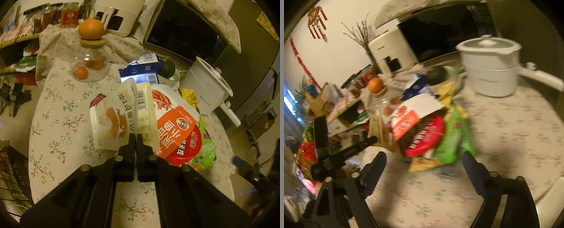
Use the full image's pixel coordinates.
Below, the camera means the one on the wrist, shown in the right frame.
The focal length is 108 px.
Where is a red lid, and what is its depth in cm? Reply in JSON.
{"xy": [425, 137], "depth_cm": 24.1}
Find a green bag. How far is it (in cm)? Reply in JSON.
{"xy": [452, 140], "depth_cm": 20.7}
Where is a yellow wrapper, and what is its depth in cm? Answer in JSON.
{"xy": [422, 165], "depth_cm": 22.3}
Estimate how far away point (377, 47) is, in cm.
47.2
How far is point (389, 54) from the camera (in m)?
0.51
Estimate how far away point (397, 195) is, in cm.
25.2
